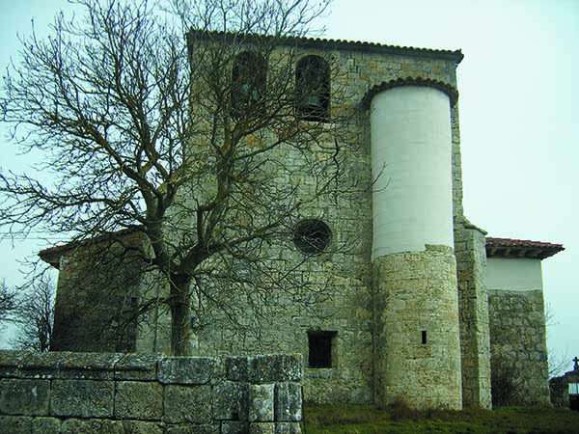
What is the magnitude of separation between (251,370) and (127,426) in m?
1.25

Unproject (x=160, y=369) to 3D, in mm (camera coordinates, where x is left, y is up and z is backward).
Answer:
(1213, -1441, -6215)

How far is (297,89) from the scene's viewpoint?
42.7ft

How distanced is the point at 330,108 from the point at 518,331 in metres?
7.80

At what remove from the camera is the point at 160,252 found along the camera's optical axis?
11.2m

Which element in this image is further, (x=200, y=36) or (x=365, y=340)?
(x=365, y=340)

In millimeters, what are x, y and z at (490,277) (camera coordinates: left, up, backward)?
(-5450, -1634, -17875)

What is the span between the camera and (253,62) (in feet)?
42.1

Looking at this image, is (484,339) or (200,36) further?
(484,339)

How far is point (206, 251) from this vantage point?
445 inches

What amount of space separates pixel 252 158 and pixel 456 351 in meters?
6.00

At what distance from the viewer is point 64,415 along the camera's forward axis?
6.17m

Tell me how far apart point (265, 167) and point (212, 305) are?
380cm

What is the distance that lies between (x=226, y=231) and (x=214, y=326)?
8.33ft

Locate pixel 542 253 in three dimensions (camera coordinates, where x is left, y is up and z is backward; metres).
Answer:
(-6.91, -0.99, -18.00)

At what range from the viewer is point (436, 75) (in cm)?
1698

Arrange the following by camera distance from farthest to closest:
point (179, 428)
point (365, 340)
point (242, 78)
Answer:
1. point (365, 340)
2. point (242, 78)
3. point (179, 428)

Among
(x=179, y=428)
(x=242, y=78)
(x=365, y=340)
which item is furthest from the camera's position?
(x=365, y=340)

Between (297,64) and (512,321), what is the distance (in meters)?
8.84

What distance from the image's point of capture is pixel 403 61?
55.8ft

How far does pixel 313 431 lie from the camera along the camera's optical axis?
10.4 meters

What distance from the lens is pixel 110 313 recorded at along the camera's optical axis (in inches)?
609

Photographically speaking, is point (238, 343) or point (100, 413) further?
point (238, 343)
